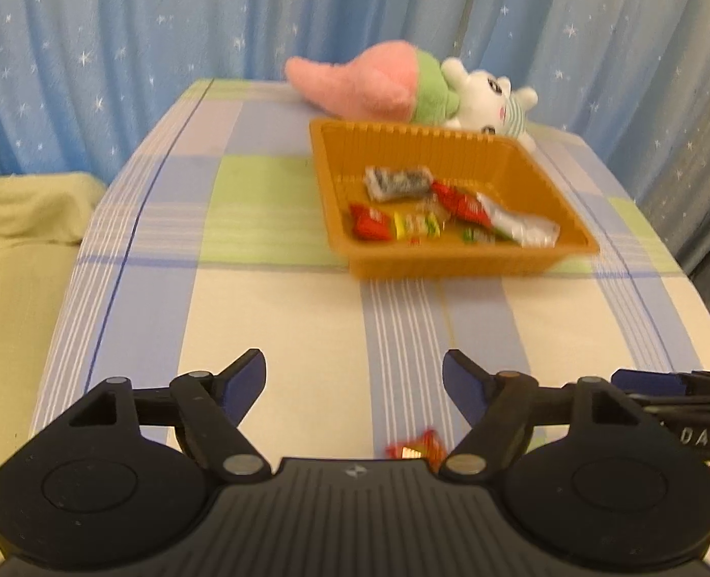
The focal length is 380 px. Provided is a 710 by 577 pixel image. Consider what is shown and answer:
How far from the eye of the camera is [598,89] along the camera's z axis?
0.692 meters

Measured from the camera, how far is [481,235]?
0.390 m

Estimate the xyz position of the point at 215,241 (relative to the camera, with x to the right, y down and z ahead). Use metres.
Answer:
(-0.135, -0.044, 0.348)

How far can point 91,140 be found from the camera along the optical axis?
2.182 ft

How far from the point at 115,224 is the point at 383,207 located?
291 mm

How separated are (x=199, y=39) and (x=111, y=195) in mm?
410

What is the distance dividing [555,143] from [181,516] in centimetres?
77.1

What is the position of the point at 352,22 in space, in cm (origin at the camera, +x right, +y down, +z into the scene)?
(-0.5, -51.7, 60.8)

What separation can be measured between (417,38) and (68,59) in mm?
699

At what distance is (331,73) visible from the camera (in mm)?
475

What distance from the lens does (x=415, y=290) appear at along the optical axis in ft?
1.143

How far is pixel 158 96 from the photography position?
64.0cm

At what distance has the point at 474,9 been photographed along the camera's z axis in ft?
1.734

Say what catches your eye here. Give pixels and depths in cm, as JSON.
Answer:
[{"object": "plush toy", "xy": [405, 86], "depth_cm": 42.8}, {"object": "orange tray", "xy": [453, 257], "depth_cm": 28.9}, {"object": "worktop", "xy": [284, 328], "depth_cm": 30.4}]

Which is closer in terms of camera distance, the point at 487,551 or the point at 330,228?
the point at 487,551

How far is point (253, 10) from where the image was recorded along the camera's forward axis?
52.6 centimetres

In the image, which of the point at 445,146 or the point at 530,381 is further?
the point at 445,146

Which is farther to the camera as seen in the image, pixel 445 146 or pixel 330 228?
pixel 445 146
